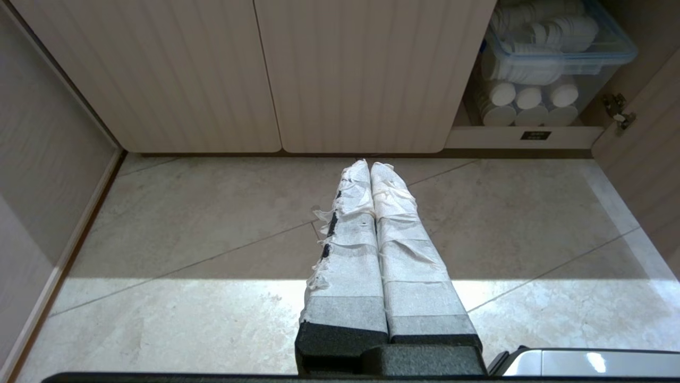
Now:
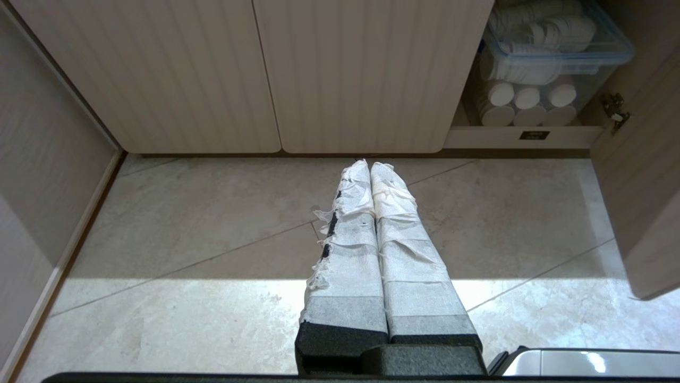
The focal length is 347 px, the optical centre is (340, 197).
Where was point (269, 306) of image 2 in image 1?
[269, 306]
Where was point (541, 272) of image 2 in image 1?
[542, 273]
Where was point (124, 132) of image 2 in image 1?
[124, 131]
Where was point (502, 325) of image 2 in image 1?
[503, 326]
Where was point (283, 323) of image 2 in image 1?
[284, 324]
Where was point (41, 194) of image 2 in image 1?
[40, 194]
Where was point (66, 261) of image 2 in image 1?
[65, 260]
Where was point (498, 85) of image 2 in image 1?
[499, 85]
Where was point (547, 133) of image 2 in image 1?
[548, 133]
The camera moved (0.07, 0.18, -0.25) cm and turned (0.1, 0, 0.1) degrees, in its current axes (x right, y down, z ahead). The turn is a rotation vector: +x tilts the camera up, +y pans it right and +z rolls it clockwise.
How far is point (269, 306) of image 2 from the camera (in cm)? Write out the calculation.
In image 1: (269, 306)
Lens distortion: small
Without the rotation = (269, 306) rotated by (-0.1, 0, -0.1) degrees = (269, 307)
Disparity in y = 307 - 306 = 1 px, too small to triangulate
Estimated depth ≈ 75.2 cm
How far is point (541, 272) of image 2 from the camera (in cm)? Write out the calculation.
In image 1: (542, 273)
Lens distortion: small
Without the rotation = (542, 273) rotated by (-0.1, 0, -0.1) degrees = (542, 273)
Disparity in x = 542 - 541 = 1 px, too small to triangulate
Estimated depth ≈ 79.4 cm
